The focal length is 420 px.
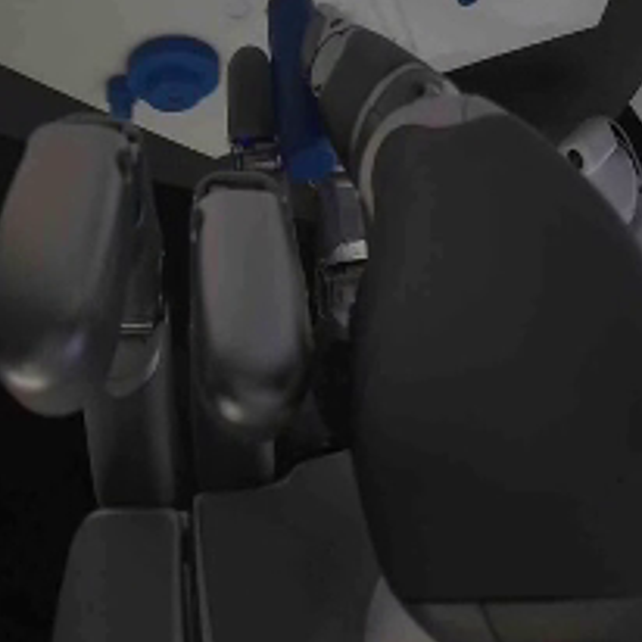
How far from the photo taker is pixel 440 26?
243 millimetres

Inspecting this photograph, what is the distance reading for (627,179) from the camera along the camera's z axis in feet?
1.132

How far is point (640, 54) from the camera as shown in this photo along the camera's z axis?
31.0cm

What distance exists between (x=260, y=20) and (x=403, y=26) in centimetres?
9.5

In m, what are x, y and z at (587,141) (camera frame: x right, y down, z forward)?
(0.256, -0.131, 0.331)

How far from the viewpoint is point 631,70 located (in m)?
0.347

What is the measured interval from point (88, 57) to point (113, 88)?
0.090 feet

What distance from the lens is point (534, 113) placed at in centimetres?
43.4

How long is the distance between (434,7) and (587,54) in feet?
0.675

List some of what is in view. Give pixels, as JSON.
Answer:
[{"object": "small blue peg", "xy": [294, 45]}]

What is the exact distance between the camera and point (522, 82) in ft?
1.154

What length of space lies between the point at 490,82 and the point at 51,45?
0.358 meters

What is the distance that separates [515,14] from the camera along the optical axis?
0.761 feet

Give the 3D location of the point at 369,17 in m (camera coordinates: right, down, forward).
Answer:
(0.026, -0.148, 0.226)

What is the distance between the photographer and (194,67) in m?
0.235
